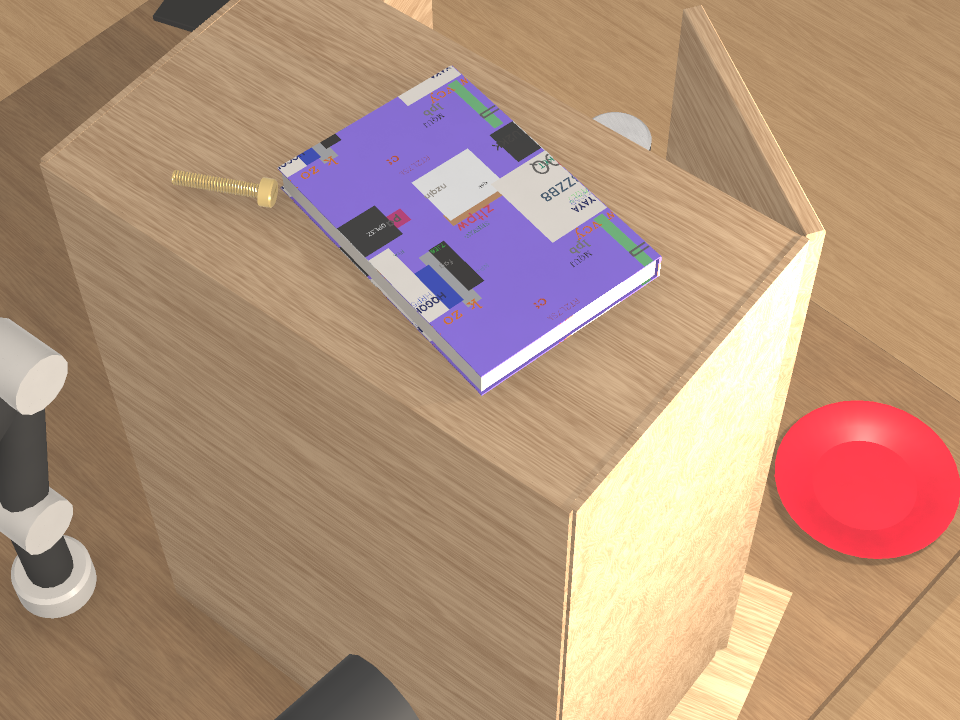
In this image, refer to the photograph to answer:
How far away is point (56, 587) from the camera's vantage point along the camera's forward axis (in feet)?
5.469

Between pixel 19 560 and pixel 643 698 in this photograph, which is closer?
pixel 643 698

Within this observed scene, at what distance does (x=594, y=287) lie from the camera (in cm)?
110.6

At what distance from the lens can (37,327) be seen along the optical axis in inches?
74.00

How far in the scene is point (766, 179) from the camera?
119.7 centimetres

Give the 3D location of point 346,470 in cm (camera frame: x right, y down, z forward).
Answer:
(-9.0, 7.5, 121.4)

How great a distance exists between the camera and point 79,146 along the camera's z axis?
3.944 ft

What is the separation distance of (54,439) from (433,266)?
804 millimetres

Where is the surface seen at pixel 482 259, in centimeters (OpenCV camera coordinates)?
(0.2, -6.3, 111.9)

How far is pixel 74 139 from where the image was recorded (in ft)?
3.956

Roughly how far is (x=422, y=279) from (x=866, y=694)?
139.7 centimetres

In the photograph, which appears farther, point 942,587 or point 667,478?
point 942,587

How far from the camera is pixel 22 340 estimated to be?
144.8 cm

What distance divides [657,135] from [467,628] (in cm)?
170.0

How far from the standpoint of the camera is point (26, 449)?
1506 mm

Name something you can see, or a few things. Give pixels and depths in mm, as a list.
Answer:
- bolt (230, 186): 1165 mm
- plate (867, 479): 1761 mm

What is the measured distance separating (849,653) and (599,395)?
682 millimetres

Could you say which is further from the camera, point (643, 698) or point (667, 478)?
point (643, 698)
